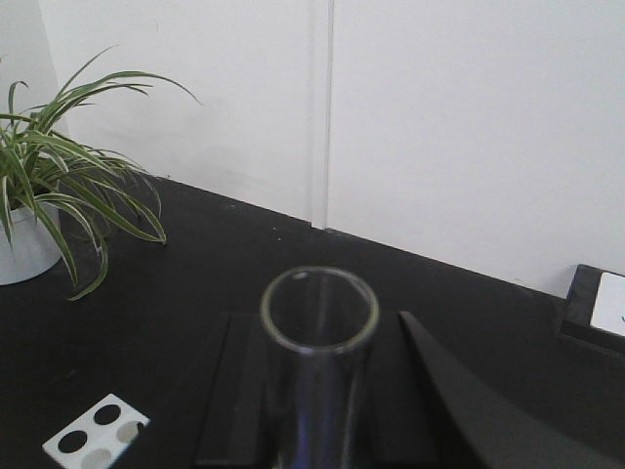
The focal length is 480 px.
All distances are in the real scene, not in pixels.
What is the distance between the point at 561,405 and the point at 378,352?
0.587 metres

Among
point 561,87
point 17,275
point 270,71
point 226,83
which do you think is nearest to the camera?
point 561,87

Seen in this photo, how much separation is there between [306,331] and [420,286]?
698mm

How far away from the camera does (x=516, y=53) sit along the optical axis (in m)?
0.647

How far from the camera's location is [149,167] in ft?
3.710

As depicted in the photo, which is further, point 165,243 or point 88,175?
point 165,243

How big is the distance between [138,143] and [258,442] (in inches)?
44.60

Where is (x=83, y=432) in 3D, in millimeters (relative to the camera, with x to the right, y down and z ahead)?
(-201, 188, 428)

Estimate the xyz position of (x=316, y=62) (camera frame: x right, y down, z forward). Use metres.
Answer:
(0.008, -0.260, 0.800)

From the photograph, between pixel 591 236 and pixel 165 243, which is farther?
pixel 165 243

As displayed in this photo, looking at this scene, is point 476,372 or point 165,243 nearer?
point 476,372

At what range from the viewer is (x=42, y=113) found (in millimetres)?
723

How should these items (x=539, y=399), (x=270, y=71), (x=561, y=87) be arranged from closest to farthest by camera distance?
(x=539, y=399), (x=561, y=87), (x=270, y=71)

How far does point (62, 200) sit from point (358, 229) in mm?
491

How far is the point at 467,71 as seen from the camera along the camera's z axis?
27.09 inches

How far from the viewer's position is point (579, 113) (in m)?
0.638

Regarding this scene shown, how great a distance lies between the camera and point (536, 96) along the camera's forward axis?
0.656 meters

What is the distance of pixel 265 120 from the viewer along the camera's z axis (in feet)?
2.965

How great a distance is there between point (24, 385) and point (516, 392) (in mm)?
594

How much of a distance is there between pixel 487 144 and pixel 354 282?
67.6 centimetres

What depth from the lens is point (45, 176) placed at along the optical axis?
2.381 feet

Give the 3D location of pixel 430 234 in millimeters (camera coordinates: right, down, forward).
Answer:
(202, 26, 824)

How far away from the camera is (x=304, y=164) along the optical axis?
0.899 meters
